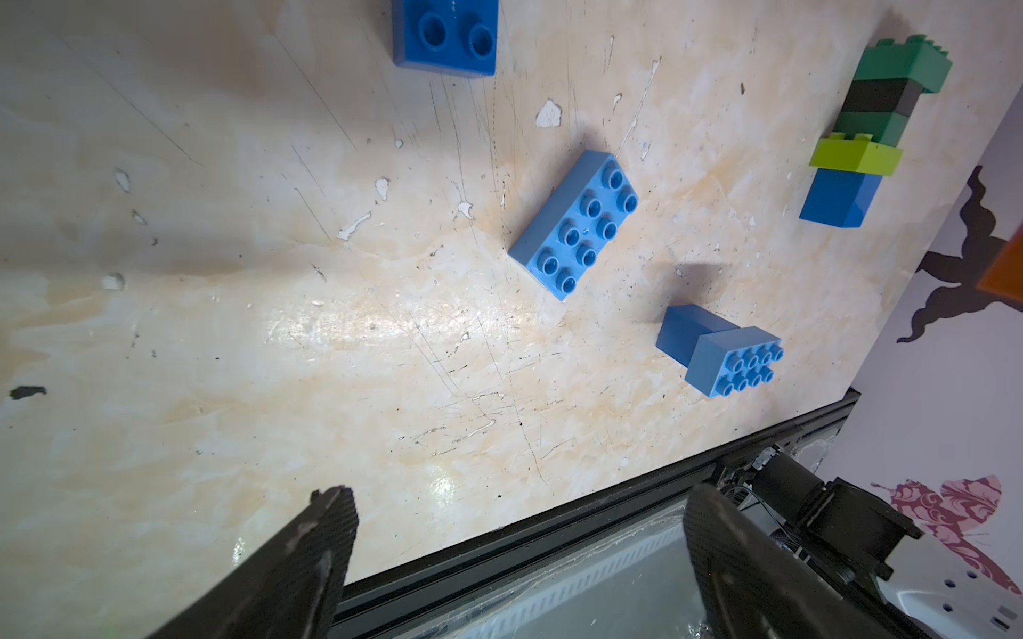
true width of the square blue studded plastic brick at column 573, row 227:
3.5cm
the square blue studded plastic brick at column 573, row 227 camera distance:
16.4cm
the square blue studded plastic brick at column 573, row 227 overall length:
6.1cm
